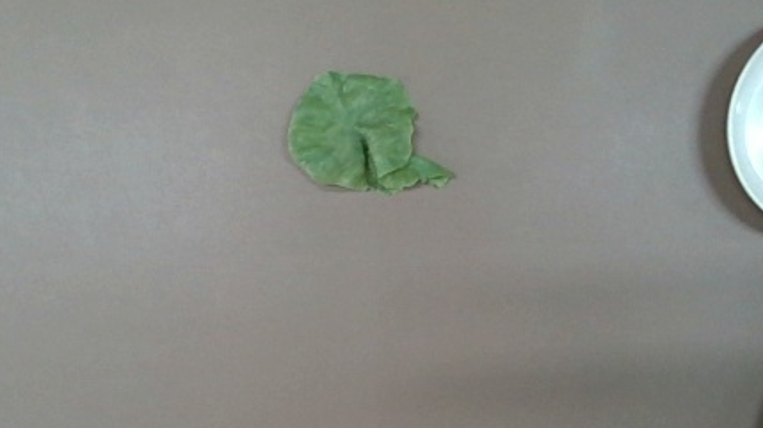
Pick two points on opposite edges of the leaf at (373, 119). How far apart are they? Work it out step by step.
Real size ≈ 9.9 cm
Edges: (367, 189), (378, 77)
Size in the image = sqrt((378 - 367)^2 + (189 - 77)^2) = 113 px
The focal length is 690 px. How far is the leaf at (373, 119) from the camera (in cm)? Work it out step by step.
Depth = focal length * real size / size in the image = 690 * 9.9 / 113 = 60.5 cm
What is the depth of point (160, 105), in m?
0.622
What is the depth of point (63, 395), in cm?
65.0
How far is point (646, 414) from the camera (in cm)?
65.0
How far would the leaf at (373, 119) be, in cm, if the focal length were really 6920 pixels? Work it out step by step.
Depth = focal length * real size / size in the image = 6920 * 9.9 / 113 = 606.3 cm
